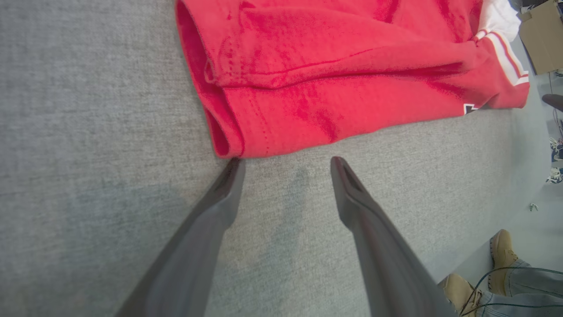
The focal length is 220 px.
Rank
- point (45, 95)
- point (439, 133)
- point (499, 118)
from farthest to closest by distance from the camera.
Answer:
point (499, 118)
point (439, 133)
point (45, 95)

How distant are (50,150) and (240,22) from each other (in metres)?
0.10

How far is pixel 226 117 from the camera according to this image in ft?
0.33

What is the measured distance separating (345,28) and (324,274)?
15.2 cm

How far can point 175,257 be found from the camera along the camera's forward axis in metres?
0.06

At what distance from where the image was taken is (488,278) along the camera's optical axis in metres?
0.84

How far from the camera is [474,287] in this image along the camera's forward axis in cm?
72.1

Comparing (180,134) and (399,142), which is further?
(399,142)

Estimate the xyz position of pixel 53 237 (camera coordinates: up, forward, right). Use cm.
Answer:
(-3.3, 7.5, -8.6)

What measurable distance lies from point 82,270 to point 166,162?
2.05 inches

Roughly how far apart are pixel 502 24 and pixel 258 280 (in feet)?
1.13

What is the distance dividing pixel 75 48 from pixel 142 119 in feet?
0.13

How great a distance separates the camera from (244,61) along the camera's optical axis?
0.328ft

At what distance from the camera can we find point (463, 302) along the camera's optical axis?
680mm

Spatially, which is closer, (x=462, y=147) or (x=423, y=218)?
(x=423, y=218)

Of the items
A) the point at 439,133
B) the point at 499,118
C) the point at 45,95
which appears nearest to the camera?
the point at 45,95

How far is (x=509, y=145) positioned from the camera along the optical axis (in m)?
0.27

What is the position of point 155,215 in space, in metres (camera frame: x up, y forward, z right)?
(-0.028, 0.091, -0.055)

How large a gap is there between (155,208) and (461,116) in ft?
0.89

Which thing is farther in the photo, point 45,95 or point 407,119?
point 407,119

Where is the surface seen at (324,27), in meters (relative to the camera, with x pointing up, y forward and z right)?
(0.072, 0.123, 0.025)

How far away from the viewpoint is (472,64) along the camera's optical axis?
183 millimetres

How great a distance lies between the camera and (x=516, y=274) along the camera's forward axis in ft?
2.54
